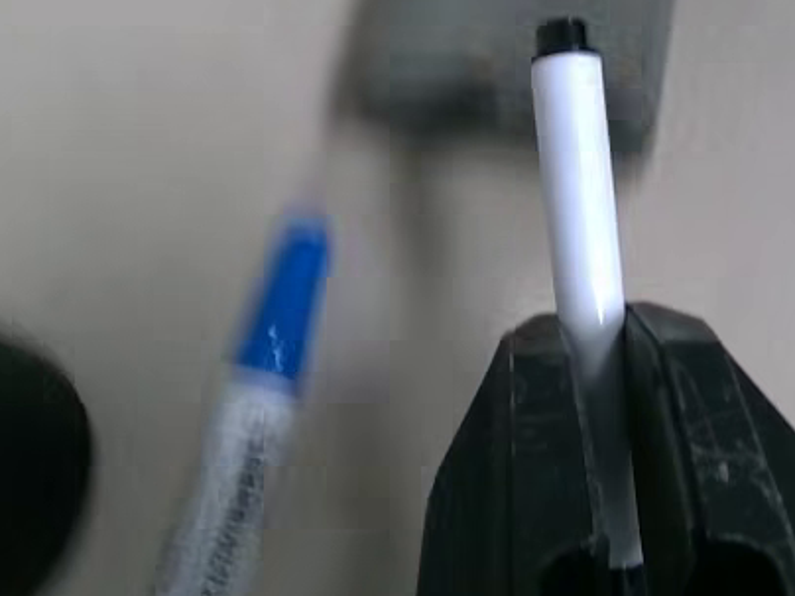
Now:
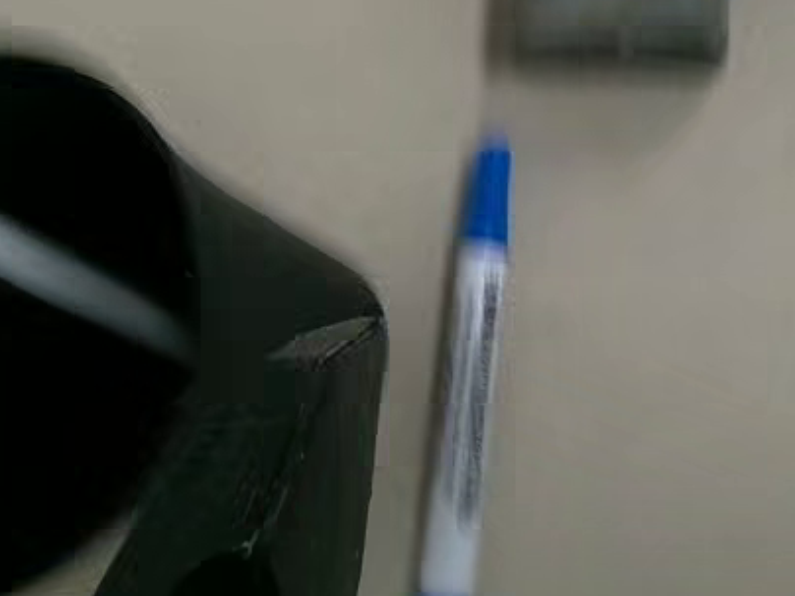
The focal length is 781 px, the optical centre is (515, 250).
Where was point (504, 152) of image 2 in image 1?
[317, 242]
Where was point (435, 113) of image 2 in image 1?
[240, 175]
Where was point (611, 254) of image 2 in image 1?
hidden
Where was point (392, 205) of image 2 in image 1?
[150, 298]
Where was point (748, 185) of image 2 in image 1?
hidden
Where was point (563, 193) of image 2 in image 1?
[400, 315]
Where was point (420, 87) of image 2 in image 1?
[225, 136]
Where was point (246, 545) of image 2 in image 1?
on the gripper
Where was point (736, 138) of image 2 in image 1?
[656, 271]
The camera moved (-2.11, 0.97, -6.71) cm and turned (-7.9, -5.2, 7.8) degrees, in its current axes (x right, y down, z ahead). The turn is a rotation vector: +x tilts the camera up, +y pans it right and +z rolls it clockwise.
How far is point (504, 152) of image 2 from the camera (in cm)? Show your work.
Same point in image 1: (317, 242)
Lens distortion: small
Corrected for the turn = (317, 242) rotated by (7.9, 5.2, -7.8) degrees = (383, 157)
Parallax in x = 383 − 504 = -121 px
Pixels from centre = 383 − 515 = -132 px
Depth = (focal length × move right − pixels from centre × move ahead) / parallax = (781 × (-2.11) − (-132) × (-6.71)) / (-121) = (-1647.91 − 885.72) / (-121) = -2533.63 / (-121) = 20.9 cm
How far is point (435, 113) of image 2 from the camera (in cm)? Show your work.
Same point in image 1: (240, 175)
Lens distortion: small
Corrected for the turn = (240, 175) rotated by (7.9, 5.2, -7.8) degrees = (298, 101)
Parallax in x = 298 − 435 = -137 px
Pixels from centre = 298 − 515 = -217 px
Depth = (focal length × move right − pixels from centre × move ahead) / parallax = (781 × (-2.11) − (-217) × (-6.71)) / (-137) = (-1647.91 − 1456.07) / (-137) = -3103.98 / (-137) = 22.7 cm
